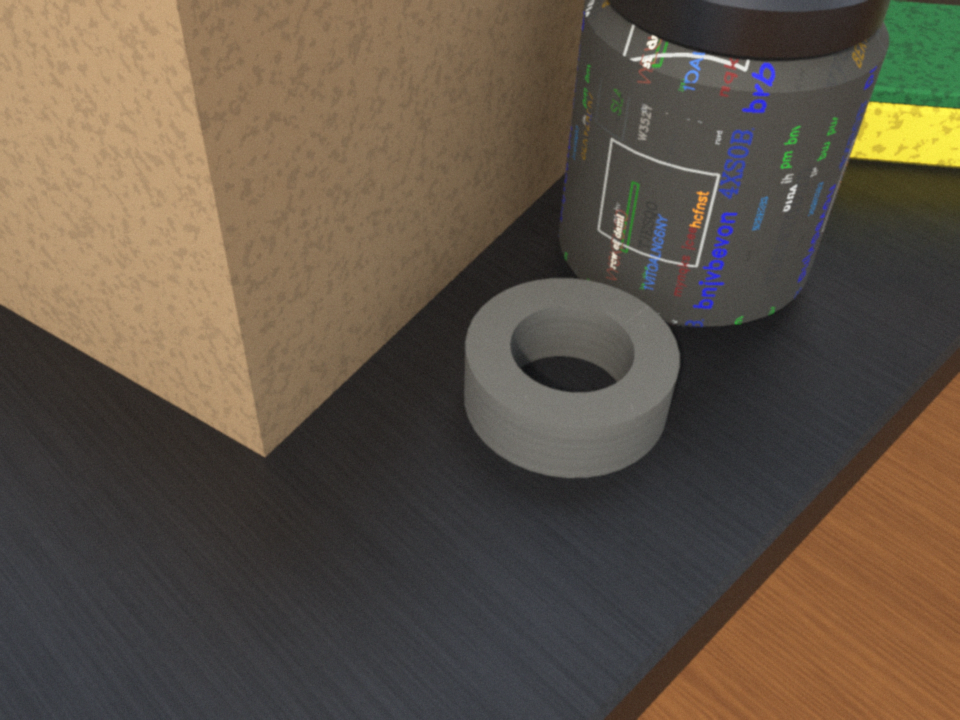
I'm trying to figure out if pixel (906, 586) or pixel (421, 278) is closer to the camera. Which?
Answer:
pixel (421, 278)
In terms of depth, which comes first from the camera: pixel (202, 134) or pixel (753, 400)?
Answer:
pixel (202, 134)
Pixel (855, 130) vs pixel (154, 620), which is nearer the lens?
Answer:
pixel (154, 620)
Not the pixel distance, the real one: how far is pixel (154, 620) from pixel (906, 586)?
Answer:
41.3in
